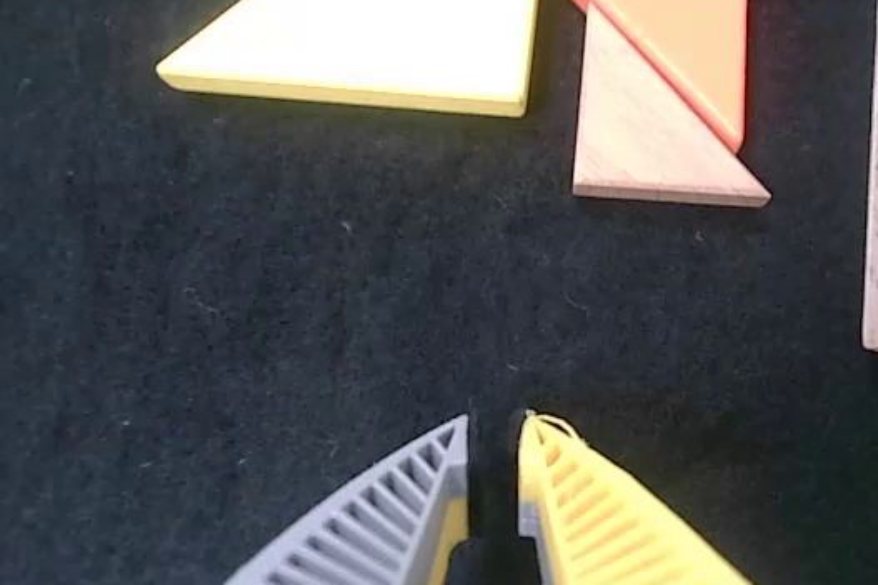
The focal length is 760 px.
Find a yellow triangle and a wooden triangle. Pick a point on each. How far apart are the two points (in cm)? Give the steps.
Yellow triangle: pixel (392, 17), depth ≈ 14.2 cm
Wooden triangle: pixel (648, 139), depth ≈ 13.7 cm
Gap in the image plane ≈ 5.3 cm
Depth gap = 14.2 − 13.7 = 0.5 cm
Straight-line distance = √(gap in the image plane² + depth gap²) = √(5.3² + 0.5²) = 5.3 cm
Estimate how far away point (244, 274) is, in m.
0.137
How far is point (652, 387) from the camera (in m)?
0.130
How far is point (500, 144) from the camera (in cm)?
13.7
